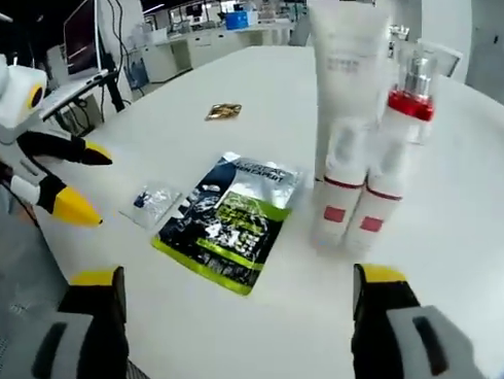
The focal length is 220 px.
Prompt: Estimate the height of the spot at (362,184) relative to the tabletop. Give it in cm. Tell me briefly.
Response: Measured up from the tabletop, the spot at (362,184) is at 8.2 centimeters.

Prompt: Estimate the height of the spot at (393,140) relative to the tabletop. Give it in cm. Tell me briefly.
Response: The spot at (393,140) is 11.4 centimeters above the tabletop.

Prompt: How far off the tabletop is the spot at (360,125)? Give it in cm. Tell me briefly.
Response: Measured up from the tabletop, the spot at (360,125) is at 11.8 centimeters.

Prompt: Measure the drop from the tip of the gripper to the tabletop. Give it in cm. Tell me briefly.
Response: The fingertips are 5.0 centimeters off the tabletop.

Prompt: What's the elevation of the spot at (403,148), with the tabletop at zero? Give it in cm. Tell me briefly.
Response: The spot at (403,148) is 11.2 centimeters above the tabletop.

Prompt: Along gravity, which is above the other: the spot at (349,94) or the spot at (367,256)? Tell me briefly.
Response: Of the spot at (349,94) and the spot at (367,256), the spot at (349,94) is higher.

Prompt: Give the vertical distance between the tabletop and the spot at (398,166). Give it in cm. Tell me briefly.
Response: Relative to the tabletop, the height of the spot at (398,166) is 10.1 centimeters.

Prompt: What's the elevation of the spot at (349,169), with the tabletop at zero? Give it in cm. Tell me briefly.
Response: The spot at (349,169) is 9.3 centimeters above the tabletop.

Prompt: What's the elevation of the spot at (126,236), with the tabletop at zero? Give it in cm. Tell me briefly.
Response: The spot at (126,236) is 0.0 centimeters above the tabletop.

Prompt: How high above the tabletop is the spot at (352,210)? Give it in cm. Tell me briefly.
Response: The spot at (352,210) is 5.9 centimeters above the tabletop.

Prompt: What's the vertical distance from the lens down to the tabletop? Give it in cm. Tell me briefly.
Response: The camera is 17.6 centimeters above the tabletop.

